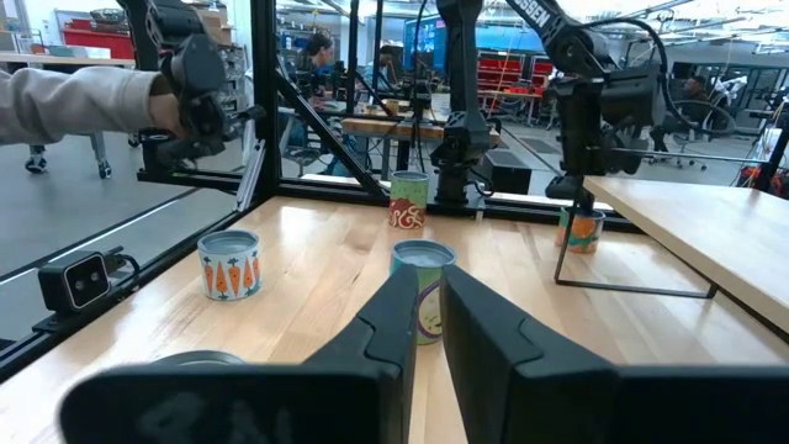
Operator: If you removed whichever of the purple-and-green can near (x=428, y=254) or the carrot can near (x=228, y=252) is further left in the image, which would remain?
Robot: the purple-and-green can
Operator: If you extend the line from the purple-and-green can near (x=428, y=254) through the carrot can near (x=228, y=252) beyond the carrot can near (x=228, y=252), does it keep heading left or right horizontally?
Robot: left
